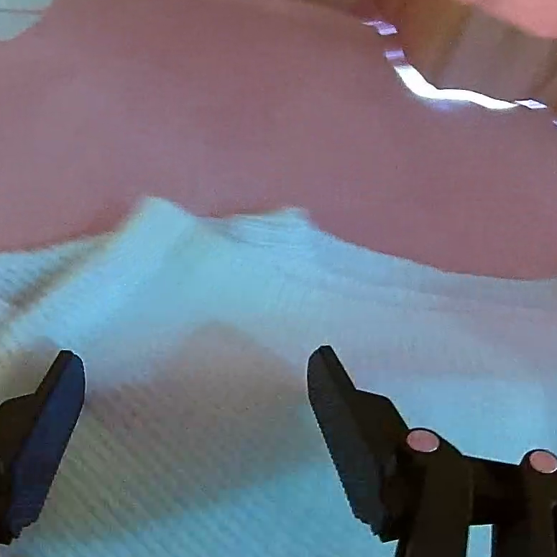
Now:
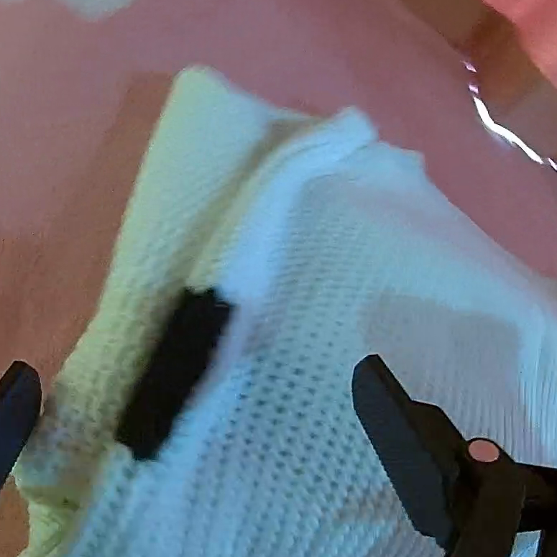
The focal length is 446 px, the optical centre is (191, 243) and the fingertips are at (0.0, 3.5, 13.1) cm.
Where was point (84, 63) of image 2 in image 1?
out of view
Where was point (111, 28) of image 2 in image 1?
out of view
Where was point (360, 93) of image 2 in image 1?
[216, 148]
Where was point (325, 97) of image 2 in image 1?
[163, 176]
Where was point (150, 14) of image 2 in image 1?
out of view
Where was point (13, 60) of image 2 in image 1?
out of view
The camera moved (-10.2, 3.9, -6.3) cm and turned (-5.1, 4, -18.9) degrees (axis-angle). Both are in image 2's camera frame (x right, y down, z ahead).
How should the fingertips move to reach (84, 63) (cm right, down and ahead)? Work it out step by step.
Same point in image 1: out of view, so can't triangulate
Estimated depth ≈ 22.2 cm
Right of the camera ≈ -5.8 cm
Down from the camera ≈ -9.7 cm
Offset = (right, down, depth) - fingertips = (-5.8, -9.7, 22.2) - (0.0, 3.5, 13.1) = (-5.8, -13.2, 9.1) cm
Between the fingers? no
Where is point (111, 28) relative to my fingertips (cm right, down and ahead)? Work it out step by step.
Same point in image 1: out of view, so can't triangulate
Estimated depth ≈ 24.0 cm
Right of the camera ≈ -4.8 cm
Down from the camera ≈ -12.8 cm
Offset = (right, down, depth) - fingertips = (-4.8, -12.8, 24.0) - (0.0, 3.5, 13.1) = (-4.8, -16.3, 10.9) cm
Between the fingers? no
